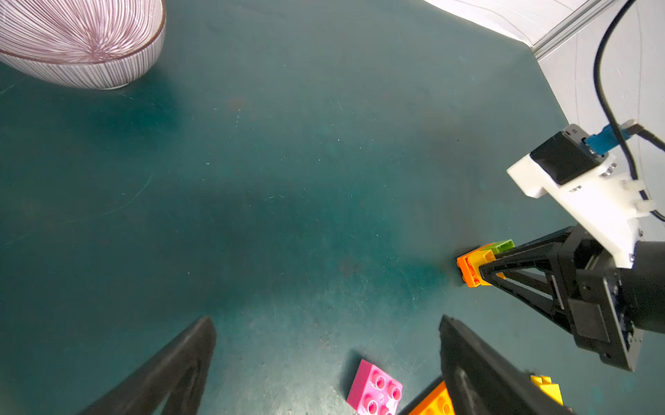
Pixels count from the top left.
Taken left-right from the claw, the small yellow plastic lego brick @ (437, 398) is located 95mm to the right.
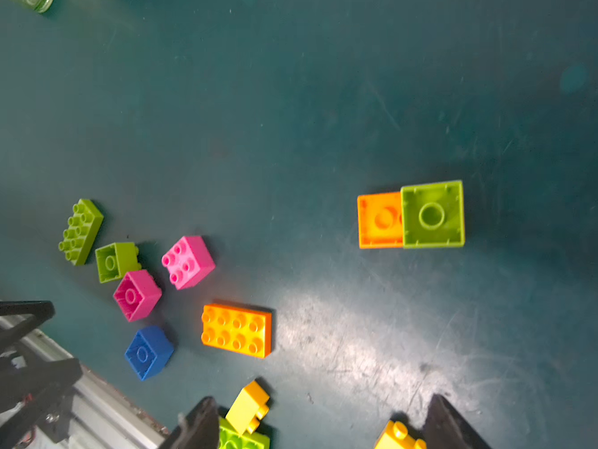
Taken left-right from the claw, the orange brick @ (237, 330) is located 66mm to the left.
